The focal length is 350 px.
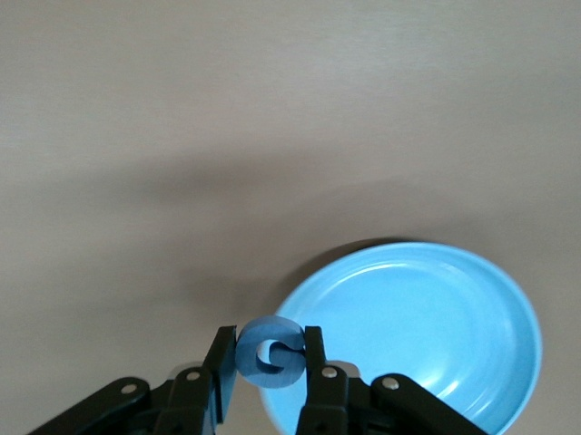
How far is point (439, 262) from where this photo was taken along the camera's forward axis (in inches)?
9.34

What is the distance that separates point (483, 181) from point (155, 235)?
228 millimetres

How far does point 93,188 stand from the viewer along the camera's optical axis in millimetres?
236

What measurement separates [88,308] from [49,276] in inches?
1.40

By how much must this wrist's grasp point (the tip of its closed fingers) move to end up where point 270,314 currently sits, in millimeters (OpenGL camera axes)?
(-5, -11, -98)

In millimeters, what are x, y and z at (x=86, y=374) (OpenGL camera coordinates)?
(-163, -124, -276)

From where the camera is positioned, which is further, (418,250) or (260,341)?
(418,250)

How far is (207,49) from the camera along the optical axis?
214 mm

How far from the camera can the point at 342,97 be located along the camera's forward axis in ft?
0.73

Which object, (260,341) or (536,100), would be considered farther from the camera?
(536,100)

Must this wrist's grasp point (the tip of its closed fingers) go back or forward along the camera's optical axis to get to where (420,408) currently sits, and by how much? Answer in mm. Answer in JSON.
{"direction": "back", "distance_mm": 67}

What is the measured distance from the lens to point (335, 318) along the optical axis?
25.4cm

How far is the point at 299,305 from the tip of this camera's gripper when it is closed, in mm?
82

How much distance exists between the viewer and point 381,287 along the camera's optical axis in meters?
0.25

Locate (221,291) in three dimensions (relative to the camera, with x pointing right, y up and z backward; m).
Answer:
(-0.052, -0.053, -0.257)

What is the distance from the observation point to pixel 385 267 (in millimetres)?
242

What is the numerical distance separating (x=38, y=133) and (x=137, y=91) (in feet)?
0.24

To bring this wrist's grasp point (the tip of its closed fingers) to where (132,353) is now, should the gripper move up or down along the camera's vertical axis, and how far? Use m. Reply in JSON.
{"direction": "down", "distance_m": 0.045}

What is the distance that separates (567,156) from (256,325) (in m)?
0.23

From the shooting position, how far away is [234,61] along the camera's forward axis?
8.49 inches

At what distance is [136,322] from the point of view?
26.3 cm

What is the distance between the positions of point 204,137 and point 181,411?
17.3 centimetres

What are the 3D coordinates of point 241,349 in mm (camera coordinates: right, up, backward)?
(-22, -56, -149)

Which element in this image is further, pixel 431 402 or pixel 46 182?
pixel 46 182

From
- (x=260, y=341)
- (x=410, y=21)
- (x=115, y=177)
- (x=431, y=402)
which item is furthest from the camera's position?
(x=115, y=177)

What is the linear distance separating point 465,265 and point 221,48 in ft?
0.69

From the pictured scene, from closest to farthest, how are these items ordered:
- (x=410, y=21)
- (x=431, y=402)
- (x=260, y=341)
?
(x=431, y=402)
(x=260, y=341)
(x=410, y=21)
